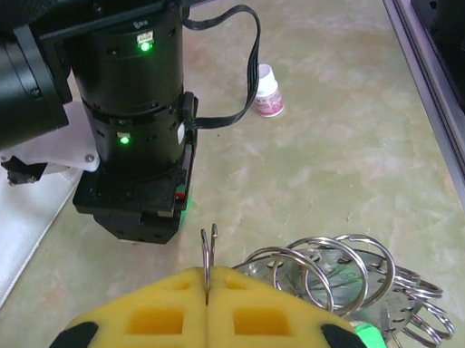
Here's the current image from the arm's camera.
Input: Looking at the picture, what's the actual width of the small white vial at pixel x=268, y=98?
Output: Close to 23 mm.
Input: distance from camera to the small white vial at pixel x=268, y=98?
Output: 362 mm from the camera.
